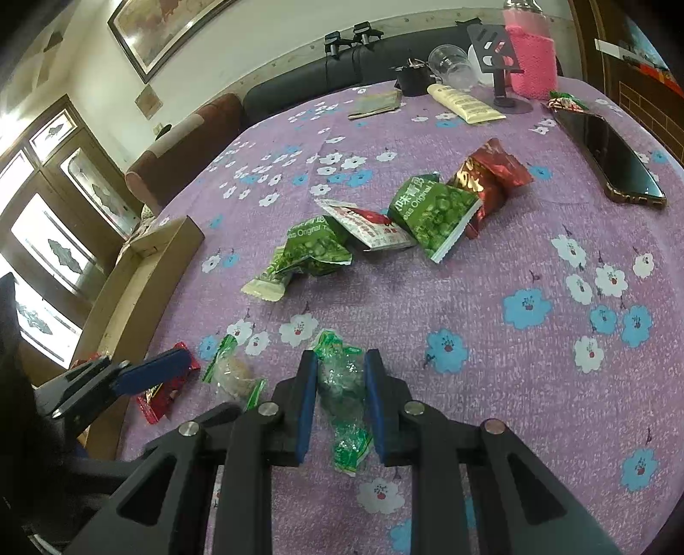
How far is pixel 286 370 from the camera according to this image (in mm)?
142

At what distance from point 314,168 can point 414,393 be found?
0.836 feet

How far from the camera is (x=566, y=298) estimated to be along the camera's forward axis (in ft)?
0.33

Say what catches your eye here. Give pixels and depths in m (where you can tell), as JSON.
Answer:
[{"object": "pink-sleeved bottle", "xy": [532, 55]}, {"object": "cream tube", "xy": [465, 104], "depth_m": 0.242}, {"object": "phone", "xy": [618, 166]}, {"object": "clear green-printed snack packet", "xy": [347, 398]}, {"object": "red-and-white packet", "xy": [369, 226], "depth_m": 0.154}, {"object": "red foil packet", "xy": [489, 170], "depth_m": 0.138}]

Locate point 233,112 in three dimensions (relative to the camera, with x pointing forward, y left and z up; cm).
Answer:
(145.7, 74.3, 115.3)

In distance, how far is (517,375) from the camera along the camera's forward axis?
0.305 feet

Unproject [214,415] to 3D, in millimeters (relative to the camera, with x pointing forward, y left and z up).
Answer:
(96, 57, -61)

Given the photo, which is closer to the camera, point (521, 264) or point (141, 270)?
point (521, 264)

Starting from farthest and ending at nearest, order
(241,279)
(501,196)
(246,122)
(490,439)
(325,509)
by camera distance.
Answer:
(246,122) → (241,279) → (501,196) → (325,509) → (490,439)

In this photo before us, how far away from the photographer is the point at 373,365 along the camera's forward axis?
104mm

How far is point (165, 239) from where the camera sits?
1.012 feet

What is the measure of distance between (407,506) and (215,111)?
1.92 meters

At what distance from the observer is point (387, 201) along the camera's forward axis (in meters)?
0.20

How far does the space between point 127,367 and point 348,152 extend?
0.957 feet

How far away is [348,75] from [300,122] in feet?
3.17

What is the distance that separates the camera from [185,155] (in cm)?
119.2

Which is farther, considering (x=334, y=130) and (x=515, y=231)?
(x=334, y=130)

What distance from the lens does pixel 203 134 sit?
4.182 feet
